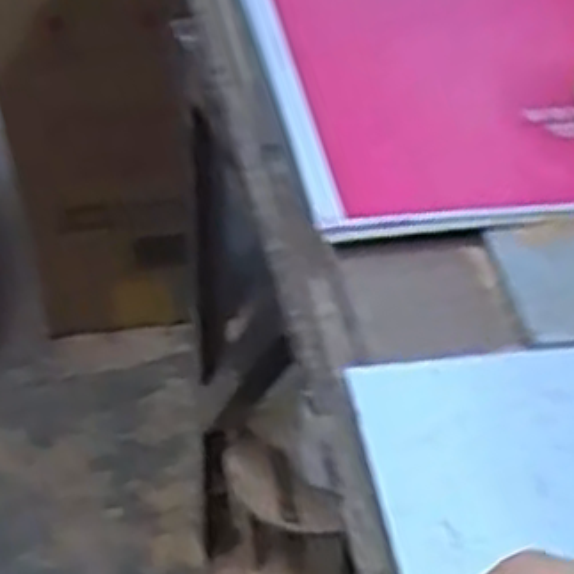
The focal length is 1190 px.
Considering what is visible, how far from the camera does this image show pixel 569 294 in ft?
2.09

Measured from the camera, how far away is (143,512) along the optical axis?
1.40 m

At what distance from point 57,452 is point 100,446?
57 millimetres

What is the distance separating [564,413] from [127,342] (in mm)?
1113

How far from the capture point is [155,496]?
1397mm

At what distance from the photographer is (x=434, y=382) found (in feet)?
1.88

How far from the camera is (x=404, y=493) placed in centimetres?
51.9

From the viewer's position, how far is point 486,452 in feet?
1.76

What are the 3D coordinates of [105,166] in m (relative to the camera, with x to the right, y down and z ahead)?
(-0.226, -0.150, 1.533)

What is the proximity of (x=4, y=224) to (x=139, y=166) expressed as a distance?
0.20m

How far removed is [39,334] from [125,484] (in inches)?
11.86

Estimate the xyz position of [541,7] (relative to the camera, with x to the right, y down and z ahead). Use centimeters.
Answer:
(19.6, -21.4, 92.7)

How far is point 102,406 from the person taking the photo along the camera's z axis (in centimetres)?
157.3

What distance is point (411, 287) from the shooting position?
0.65 m

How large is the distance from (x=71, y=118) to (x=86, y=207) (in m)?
0.11

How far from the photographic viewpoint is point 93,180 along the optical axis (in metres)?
1.54

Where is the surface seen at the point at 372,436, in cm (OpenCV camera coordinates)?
(3.9, 6.9, 54.8)
